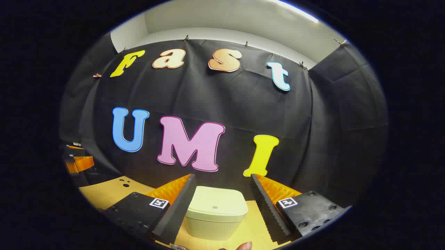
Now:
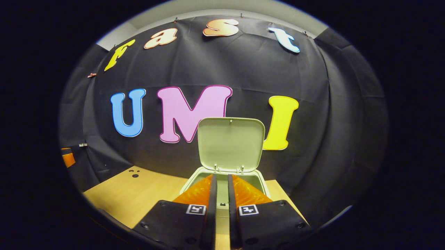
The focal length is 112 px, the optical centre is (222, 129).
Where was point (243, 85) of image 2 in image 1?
[234, 124]
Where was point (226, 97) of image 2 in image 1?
[219, 133]
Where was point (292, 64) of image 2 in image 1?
[280, 103]
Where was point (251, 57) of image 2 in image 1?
[246, 98]
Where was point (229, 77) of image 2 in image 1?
[224, 115]
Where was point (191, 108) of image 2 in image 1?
[189, 139]
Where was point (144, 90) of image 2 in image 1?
[147, 112]
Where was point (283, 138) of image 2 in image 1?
[263, 168]
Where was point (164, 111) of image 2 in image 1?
[165, 136]
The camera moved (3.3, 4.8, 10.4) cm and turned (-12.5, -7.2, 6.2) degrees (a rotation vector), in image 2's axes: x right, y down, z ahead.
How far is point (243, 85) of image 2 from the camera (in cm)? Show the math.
Match in image 1: (234, 124)
Lens distortion: too large to triangulate
Depth ≈ 43.9 cm
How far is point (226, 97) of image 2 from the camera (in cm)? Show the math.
Match in image 1: (219, 133)
Lens distortion: too large to triangulate
Depth ≈ 44.9 cm
